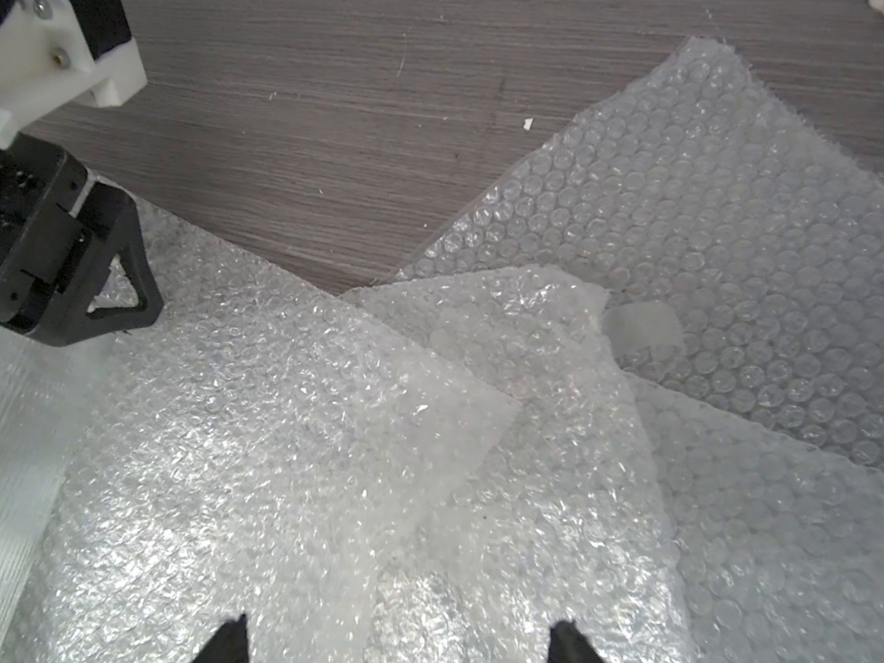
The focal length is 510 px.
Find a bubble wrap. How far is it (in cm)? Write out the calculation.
Position in the image: (864, 338)
Endpoints: (776, 429), (879, 179)
Size in the image = sqrt((879 - 776)**2 + (429 - 179)**2) = 270 px
Actual size ~ 11.6 cm
Distance = focal length * actual size / size in the image = 510 * 11.6 / 270 = 21.9 cm
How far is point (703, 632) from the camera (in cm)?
19.6
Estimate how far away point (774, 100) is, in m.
0.243
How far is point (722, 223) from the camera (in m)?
0.233
